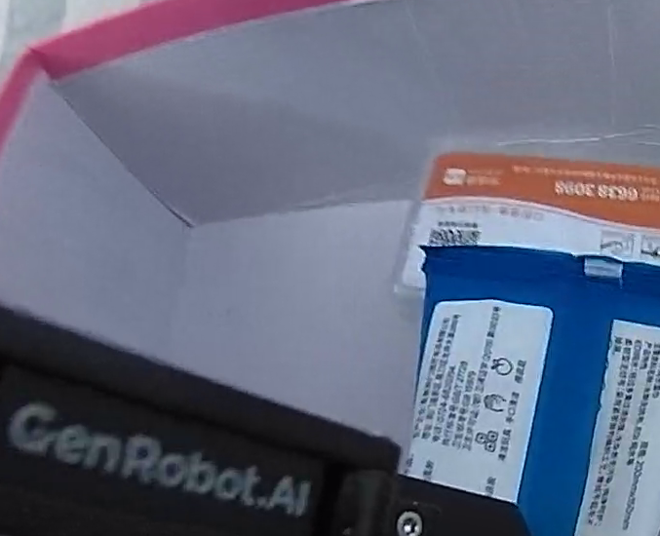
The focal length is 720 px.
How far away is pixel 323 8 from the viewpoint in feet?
0.62

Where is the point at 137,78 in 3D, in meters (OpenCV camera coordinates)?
(-0.061, -0.060, 0.218)

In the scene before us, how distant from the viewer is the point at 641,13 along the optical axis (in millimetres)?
167

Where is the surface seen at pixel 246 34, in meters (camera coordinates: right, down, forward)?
(-0.026, -0.067, 0.199)

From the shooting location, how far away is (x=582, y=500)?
0.406 ft

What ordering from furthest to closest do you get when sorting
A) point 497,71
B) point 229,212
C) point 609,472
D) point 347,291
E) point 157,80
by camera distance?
1. point 229,212
2. point 347,291
3. point 157,80
4. point 497,71
5. point 609,472

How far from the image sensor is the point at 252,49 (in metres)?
0.20

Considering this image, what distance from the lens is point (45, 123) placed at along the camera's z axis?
8.64 inches

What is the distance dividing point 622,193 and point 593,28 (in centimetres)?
4.8

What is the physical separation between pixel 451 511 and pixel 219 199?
19.1 centimetres

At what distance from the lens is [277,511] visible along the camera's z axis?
0.237ft

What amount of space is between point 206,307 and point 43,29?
0.950ft

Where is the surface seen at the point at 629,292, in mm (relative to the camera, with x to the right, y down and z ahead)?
(64, 4, 148)

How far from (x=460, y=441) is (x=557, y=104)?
113 millimetres

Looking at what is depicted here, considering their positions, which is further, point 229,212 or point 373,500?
point 229,212

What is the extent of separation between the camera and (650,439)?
0.13 m

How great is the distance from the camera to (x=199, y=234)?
0.29 metres

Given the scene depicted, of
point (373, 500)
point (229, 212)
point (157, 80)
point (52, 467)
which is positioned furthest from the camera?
point (229, 212)

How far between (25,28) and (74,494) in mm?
479

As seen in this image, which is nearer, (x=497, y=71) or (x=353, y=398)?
(x=497, y=71)

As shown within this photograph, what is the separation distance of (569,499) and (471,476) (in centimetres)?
1.9

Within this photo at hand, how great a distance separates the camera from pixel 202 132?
24.0 centimetres

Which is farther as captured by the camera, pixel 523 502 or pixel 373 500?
pixel 523 502
